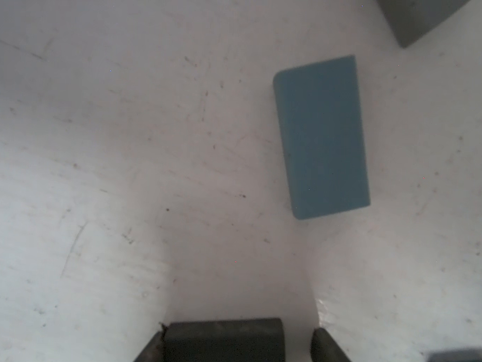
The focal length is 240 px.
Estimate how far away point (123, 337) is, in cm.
9.7
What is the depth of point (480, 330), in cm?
9.5
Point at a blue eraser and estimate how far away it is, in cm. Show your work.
Position in the image: (315, 90)
Edge pixels: (282, 143), (362, 132)
Size in the image = √((362 - 282)² + (143 - 132)²) = 81 px
True size ≈ 2.4 cm
Distance from the camera = focal length · true size / size in the image = 240 · 2.4 / 81 = 7.1 cm
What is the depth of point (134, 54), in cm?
7.8
